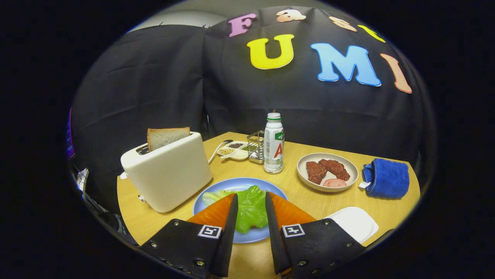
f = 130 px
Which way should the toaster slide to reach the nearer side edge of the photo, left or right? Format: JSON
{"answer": "left"}
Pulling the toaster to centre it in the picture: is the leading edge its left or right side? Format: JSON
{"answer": "right"}
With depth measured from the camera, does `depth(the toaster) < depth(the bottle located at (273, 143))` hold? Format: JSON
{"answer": "yes"}
